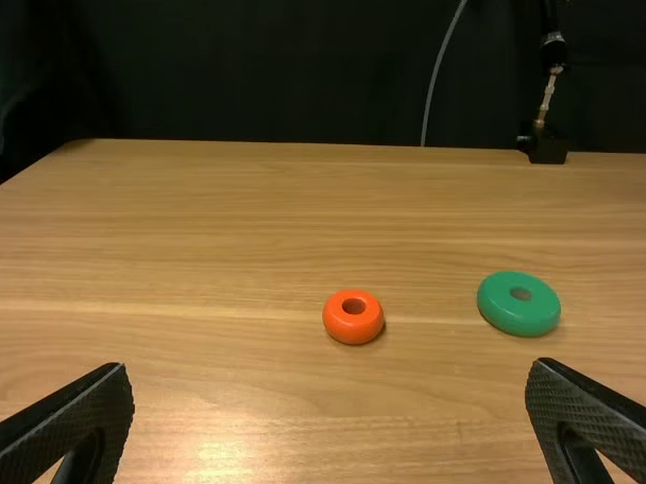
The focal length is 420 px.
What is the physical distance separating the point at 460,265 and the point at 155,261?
0.886 ft

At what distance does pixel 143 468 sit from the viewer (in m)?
0.22

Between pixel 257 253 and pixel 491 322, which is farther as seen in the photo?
pixel 257 253

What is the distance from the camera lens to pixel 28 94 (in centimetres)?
56.8

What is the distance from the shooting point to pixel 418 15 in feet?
1.93

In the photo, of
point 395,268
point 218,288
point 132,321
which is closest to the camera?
point 132,321

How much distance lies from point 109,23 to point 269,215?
44.4 centimetres

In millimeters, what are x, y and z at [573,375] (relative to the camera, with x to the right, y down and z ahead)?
(44, 24, 74)

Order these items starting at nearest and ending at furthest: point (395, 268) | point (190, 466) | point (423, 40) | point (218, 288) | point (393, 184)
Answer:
1. point (190, 466)
2. point (218, 288)
3. point (395, 268)
4. point (393, 184)
5. point (423, 40)

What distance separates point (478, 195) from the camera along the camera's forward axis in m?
0.48

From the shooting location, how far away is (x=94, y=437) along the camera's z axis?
6.8 cm

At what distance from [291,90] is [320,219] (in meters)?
0.32

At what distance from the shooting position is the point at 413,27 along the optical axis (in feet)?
1.96

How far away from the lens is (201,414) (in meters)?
0.24

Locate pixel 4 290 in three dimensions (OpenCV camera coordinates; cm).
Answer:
(-25.8, 3.9, 33.4)

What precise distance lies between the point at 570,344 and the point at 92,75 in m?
0.74

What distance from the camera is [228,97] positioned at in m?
0.67

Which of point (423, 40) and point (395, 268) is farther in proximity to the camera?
point (423, 40)

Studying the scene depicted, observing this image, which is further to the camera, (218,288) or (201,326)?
(218,288)

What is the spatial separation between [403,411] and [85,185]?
0.44 metres

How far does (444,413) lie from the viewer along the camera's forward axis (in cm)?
24.8

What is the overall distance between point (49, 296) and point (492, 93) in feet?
2.09

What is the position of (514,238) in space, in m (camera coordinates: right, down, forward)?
(0.188, -0.004, 0.406)
